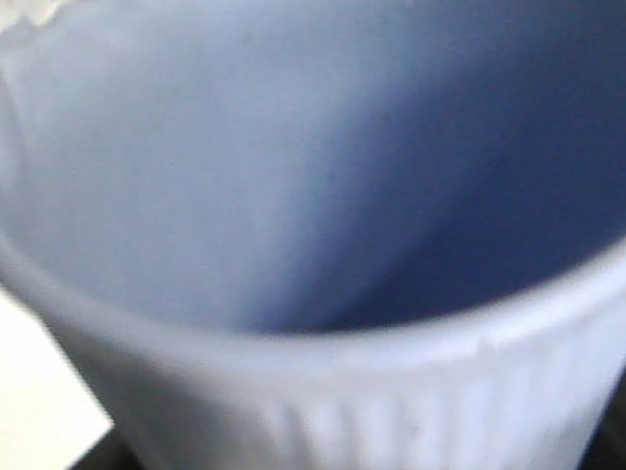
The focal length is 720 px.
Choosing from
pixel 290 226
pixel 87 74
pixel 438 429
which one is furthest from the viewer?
pixel 290 226

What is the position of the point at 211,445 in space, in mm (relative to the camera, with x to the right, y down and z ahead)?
(-9, 20, 68)

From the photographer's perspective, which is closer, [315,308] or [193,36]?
[193,36]

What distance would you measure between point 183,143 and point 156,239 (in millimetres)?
15

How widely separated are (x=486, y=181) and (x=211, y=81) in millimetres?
45

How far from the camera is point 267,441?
2.50 inches

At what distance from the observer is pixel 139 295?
0.362ft

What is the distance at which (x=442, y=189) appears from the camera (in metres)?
0.120

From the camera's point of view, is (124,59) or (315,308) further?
(315,308)

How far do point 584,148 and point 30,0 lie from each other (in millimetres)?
124

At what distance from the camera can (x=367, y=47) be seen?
0.365ft

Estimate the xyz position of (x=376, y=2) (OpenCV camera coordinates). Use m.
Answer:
(0.009, -0.034, 0.107)

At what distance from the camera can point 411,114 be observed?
0.377ft

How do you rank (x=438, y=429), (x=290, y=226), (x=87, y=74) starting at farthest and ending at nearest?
(x=290, y=226)
(x=87, y=74)
(x=438, y=429)

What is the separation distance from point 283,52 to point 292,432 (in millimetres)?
68

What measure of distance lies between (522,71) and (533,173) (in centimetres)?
1.5

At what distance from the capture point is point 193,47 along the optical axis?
0.359ft

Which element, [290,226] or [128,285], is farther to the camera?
[290,226]

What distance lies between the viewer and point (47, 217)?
94 millimetres

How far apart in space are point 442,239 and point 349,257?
1.9 centimetres

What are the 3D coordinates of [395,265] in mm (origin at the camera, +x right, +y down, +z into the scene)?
(15, 6, 134)

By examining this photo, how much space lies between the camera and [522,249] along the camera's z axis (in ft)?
0.363

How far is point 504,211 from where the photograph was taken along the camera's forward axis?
0.368 ft
